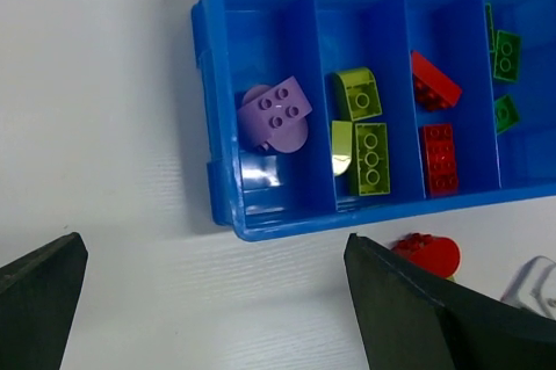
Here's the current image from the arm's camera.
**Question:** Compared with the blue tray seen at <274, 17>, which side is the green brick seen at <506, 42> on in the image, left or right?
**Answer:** right

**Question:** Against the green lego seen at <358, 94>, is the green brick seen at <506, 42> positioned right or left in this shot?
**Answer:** right

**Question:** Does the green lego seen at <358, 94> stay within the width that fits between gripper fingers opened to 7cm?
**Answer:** Yep

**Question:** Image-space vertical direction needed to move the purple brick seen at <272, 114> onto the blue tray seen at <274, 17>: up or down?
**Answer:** up

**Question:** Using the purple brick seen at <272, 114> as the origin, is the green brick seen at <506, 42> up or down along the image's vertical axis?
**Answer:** up

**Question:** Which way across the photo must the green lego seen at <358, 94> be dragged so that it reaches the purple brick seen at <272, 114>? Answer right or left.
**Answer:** left

